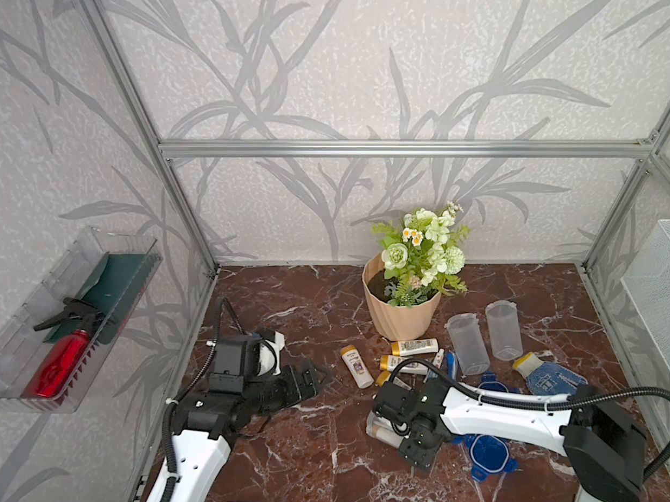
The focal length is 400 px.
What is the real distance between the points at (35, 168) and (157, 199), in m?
0.350
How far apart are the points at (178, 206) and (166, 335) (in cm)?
34.5
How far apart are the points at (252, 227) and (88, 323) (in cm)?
57.7
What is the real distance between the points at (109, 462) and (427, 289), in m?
0.771
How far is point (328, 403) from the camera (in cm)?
94.2
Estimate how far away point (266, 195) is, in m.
1.084
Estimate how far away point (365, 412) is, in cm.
92.8
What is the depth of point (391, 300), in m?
0.902
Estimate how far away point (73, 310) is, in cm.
66.6
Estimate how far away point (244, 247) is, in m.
1.230
